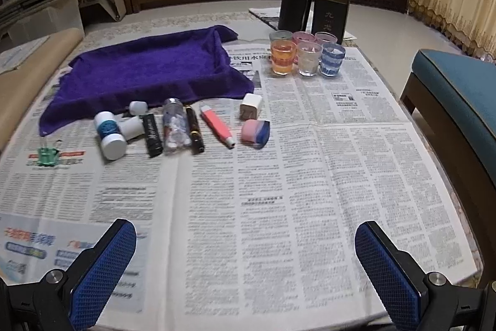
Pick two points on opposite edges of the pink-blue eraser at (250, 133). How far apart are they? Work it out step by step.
True span ≈ 3.9 cm
Edge pixels: (240, 132), (269, 135)
Span in the image = √((269 − 240)² + (135 − 132)²) = 29 px
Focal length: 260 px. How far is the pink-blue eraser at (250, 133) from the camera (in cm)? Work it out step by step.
Depth = focal length × true span / span in the image = 260 × 3.9 / 29 = 35.0 cm
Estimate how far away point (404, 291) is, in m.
0.061
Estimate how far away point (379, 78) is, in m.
0.459
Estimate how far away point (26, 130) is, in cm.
36.8
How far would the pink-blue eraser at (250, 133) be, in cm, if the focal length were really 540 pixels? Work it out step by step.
Depth = focal length × true span / span in the image = 540 × 3.9 / 29 = 72.6 cm
